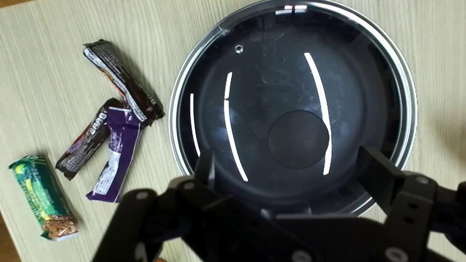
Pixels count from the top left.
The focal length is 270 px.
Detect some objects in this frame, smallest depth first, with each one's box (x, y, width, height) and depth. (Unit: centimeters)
1. brown candy bar: [83, 40, 81, 86]; 32.9 cm
2. brown candy bar: [56, 98, 67, 82]; 35.2 cm
3. purple candy bar: [86, 107, 55, 96]; 35.3 cm
4. glass pot lid: [170, 1, 246, 214]; 35.6 cm
5. green granola bar: [9, 155, 69, 86]; 37.8 cm

